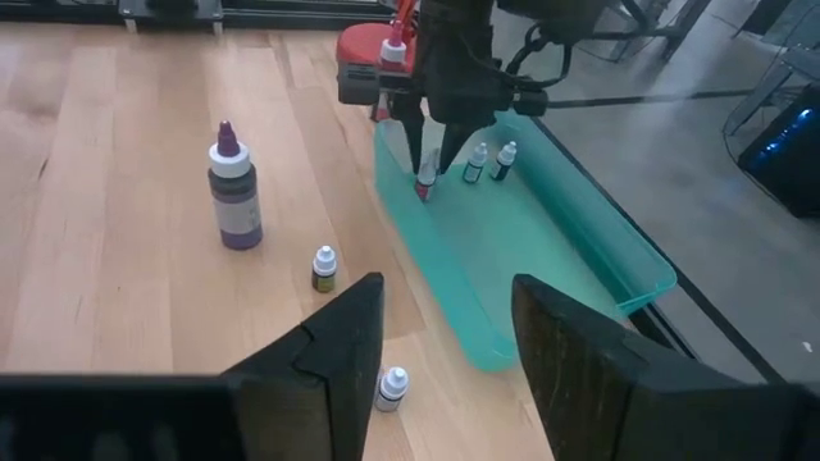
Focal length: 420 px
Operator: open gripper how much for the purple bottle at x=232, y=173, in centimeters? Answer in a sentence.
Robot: The span of the purple bottle at x=232, y=173 from edge to edge is 3.3 centimeters.
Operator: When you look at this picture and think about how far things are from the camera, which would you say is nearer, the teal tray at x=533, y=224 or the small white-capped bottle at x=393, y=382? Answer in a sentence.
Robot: Of the teal tray at x=533, y=224 and the small white-capped bottle at x=393, y=382, the shallower in depth is the small white-capped bottle.
